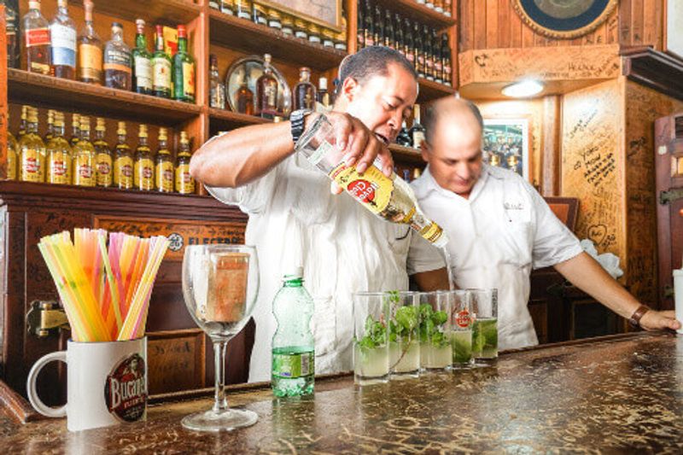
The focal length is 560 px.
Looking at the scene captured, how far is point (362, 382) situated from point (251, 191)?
1.82 feet

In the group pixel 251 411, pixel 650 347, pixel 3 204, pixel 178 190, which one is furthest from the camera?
pixel 178 190

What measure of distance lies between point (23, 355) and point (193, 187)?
0.90 meters

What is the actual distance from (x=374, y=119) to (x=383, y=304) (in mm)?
689

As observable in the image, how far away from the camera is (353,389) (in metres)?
0.84

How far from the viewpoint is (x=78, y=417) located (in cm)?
65

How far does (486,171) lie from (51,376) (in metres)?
1.53

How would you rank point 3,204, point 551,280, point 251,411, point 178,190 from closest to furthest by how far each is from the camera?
point 251,411 < point 3,204 < point 178,190 < point 551,280

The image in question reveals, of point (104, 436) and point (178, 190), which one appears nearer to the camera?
point (104, 436)

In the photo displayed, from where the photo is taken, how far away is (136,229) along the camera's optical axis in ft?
5.91

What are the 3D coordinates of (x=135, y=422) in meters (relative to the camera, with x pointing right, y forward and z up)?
(-0.25, 0.67, -0.23)

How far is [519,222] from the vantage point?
1.92 metres

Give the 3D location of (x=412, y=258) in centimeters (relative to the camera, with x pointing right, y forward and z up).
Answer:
(21, 167, -9)

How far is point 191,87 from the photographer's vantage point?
223 cm

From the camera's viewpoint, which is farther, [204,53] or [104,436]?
[204,53]

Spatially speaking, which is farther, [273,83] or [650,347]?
[273,83]

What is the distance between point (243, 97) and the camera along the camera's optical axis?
2.52 meters

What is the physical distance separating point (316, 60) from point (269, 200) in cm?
160

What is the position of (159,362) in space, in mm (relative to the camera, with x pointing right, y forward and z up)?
(-585, 1812, -433)

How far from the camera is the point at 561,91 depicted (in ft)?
11.1

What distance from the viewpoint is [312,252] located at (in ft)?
4.50

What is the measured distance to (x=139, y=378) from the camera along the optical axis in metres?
0.69

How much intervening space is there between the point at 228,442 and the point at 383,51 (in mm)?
1142
